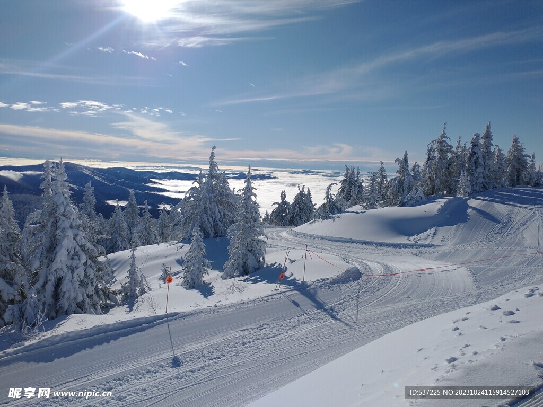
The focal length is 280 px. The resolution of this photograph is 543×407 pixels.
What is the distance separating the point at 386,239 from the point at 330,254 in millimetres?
7636

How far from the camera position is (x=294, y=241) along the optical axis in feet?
90.5

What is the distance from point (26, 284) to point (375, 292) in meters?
16.2

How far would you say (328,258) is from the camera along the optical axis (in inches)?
685

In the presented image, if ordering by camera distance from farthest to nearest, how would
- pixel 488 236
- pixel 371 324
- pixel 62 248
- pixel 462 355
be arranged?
pixel 488 236 → pixel 62 248 → pixel 371 324 → pixel 462 355

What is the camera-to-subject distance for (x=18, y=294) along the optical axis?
44.4ft

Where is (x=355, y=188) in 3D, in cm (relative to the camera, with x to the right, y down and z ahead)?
(1542, -277, 5109)

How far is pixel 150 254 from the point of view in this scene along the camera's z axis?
27.1m

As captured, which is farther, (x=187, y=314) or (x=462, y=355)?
(x=187, y=314)

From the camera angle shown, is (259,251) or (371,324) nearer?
(371,324)

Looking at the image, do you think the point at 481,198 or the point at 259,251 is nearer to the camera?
the point at 259,251

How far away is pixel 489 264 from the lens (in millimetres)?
16406

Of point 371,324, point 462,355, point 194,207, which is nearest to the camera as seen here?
point 462,355

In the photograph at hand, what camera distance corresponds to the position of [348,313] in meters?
10.3

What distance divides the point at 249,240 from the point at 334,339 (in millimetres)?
10468

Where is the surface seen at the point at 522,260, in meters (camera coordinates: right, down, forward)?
(14.97, 3.41, 16.64)

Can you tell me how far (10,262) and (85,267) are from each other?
11.8 ft

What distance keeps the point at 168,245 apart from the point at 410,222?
24.4 m

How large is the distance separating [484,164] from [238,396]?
148ft

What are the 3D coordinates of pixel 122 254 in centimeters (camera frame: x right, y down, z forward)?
(-1531, 519, 2856)

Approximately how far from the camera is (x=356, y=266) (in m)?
15.7

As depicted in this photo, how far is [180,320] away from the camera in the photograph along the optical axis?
923 centimetres

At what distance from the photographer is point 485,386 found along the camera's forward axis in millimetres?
3887
